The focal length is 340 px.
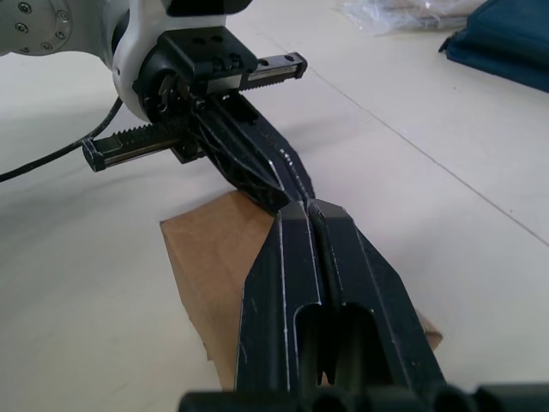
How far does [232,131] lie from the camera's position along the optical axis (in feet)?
0.474

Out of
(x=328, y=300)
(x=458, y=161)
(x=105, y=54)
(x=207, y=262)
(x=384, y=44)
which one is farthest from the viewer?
(x=384, y=44)

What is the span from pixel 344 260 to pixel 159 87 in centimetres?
12.8

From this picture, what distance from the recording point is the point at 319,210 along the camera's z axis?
81 mm

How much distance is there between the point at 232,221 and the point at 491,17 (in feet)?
1.322

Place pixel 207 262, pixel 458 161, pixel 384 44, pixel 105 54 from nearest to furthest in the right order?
1. pixel 207 262
2. pixel 105 54
3. pixel 458 161
4. pixel 384 44

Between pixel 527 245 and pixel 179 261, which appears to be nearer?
pixel 179 261

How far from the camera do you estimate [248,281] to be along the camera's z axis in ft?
0.215

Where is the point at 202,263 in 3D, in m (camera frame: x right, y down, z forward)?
(-0.028, 0.022, 0.128)

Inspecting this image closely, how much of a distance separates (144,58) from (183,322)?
13.1cm

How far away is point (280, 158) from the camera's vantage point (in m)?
0.141

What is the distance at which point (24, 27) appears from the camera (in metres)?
0.173

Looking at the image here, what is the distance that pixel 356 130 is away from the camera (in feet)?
1.012

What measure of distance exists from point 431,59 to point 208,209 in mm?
407

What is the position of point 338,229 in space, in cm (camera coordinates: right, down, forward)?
(1.4, 0.5, 7.3)

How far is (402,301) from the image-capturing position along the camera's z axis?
0.203 feet

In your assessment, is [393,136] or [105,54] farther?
[393,136]

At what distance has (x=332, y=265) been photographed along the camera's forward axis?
0.214 ft

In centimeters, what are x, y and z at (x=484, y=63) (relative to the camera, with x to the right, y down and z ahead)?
(24.6, -16.5, 39.1)

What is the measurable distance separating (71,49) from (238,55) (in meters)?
0.106

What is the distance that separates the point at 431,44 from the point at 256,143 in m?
0.433

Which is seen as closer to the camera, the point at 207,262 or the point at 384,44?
the point at 207,262

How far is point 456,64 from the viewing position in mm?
421
